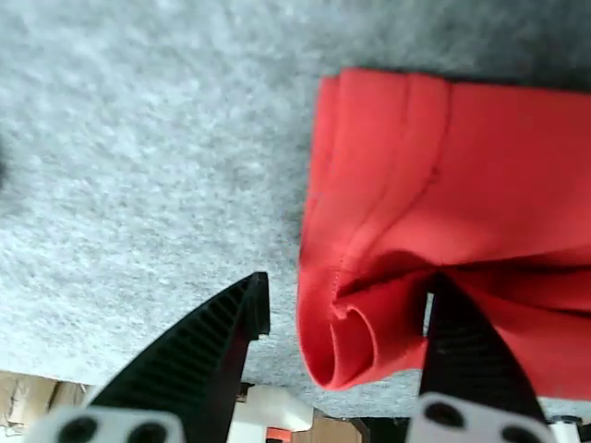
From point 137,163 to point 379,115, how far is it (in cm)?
6.3

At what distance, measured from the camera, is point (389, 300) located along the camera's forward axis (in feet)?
0.431

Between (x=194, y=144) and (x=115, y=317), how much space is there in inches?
4.96

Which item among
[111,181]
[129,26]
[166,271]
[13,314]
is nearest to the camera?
[129,26]

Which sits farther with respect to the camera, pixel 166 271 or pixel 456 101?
pixel 166 271

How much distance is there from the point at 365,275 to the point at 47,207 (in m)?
0.101

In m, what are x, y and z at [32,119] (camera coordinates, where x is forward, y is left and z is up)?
(0.102, 0.060, 0.023)

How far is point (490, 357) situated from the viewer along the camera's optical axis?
0.089m

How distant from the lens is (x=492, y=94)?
0.282ft

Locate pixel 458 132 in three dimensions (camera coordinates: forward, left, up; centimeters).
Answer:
(9.2, -3.8, 1.8)

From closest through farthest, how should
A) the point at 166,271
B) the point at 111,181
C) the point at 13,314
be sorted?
the point at 111,181
the point at 166,271
the point at 13,314

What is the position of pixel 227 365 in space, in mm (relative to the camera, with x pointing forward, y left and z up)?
(100, 13, -35)

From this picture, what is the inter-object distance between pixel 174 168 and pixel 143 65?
0.031m

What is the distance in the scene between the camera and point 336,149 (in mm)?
98

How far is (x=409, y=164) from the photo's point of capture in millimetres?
97

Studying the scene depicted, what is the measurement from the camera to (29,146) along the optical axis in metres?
0.109

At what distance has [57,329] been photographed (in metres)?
0.218

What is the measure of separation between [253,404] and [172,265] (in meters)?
0.127

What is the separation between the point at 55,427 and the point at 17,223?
89mm

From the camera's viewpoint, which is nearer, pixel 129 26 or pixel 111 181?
pixel 129 26

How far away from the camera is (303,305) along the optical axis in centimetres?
14.5

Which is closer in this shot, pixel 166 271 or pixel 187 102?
pixel 187 102

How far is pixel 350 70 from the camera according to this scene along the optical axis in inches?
3.37
